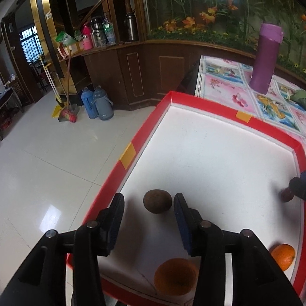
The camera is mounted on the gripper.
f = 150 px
Query: Depth reading at the point at x=123, y=159? (in millimeters) Just the number.
Result: 143
Query: Find the difference in distance from the camera, the point at x=67, y=72 versus the point at x=156, y=264. (in millimeters) Just the number.
Result: 1227
Query: I'd like to know the distance between the point at x=111, y=47 and the point at x=80, y=177. (in millimeters) Just the number.
Result: 1198
